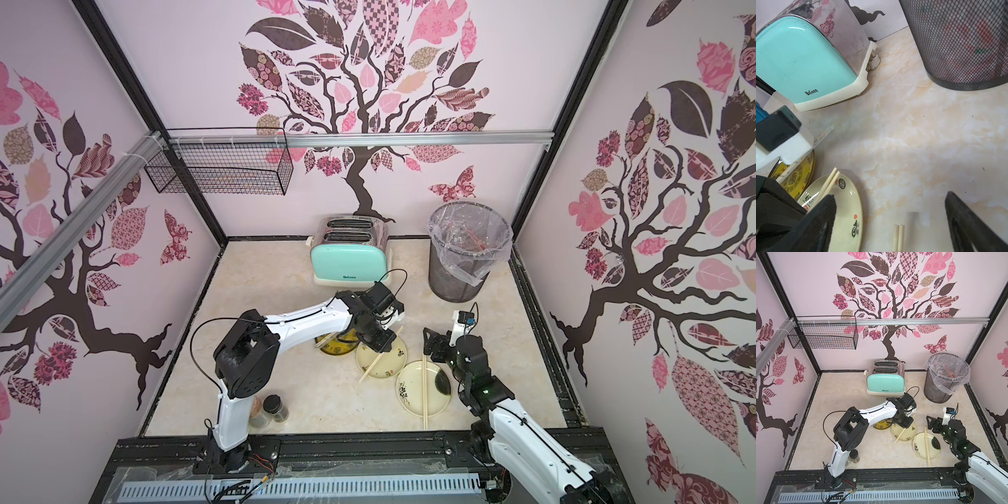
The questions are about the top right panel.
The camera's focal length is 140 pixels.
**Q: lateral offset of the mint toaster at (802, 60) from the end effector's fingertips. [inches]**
Left by 7 inches.

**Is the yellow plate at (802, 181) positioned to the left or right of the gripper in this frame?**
Left.

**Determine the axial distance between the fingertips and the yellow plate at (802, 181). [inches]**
6 inches.

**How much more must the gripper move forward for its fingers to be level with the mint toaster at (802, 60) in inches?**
10 inches.

